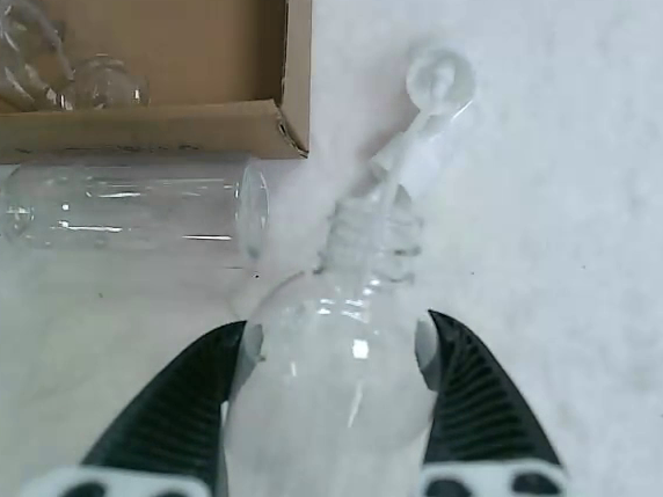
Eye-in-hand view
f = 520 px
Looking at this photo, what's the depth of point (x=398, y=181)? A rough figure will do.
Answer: About 19 centimetres
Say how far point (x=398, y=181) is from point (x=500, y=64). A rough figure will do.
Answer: About 6 centimetres
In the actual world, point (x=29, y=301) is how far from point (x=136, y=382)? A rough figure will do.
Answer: About 6 centimetres
